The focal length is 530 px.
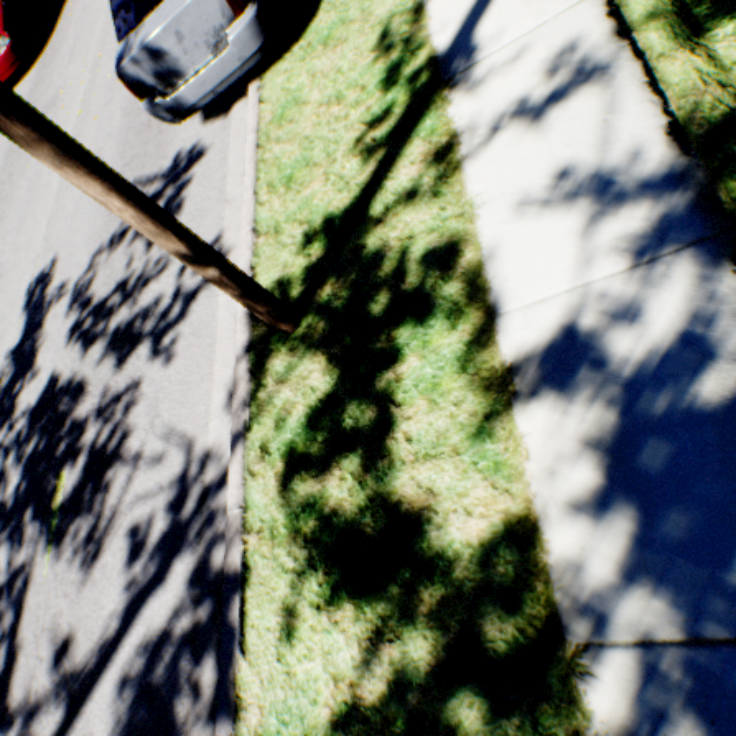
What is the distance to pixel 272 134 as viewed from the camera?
5380 millimetres

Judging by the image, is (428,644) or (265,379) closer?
(428,644)

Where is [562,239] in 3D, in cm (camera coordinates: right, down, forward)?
(111, -74, 322)

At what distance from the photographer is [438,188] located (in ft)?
12.7

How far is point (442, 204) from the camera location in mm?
3800

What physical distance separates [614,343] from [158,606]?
3553 mm

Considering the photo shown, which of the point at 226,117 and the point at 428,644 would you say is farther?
the point at 226,117

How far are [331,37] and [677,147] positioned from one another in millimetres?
3857

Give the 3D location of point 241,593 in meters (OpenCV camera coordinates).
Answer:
(-0.83, 1.48, 3.32)

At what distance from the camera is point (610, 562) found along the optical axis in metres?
2.43

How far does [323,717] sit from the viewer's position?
274 cm

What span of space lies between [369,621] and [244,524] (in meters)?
1.15

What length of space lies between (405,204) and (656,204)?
1.63 metres

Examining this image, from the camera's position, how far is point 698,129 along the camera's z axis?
307 cm

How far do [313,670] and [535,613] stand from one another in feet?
4.20

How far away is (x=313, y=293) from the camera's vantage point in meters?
4.11

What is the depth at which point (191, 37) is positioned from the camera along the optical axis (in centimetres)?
540

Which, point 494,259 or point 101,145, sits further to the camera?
point 101,145

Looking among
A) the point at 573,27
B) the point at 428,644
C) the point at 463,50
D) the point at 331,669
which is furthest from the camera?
the point at 463,50

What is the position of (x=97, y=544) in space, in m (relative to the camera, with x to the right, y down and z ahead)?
(-2.40, 1.57, 4.42)

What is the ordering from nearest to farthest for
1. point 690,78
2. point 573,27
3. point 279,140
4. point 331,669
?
point 331,669
point 690,78
point 573,27
point 279,140

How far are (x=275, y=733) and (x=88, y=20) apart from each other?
14.7 meters

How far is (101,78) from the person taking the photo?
377 inches
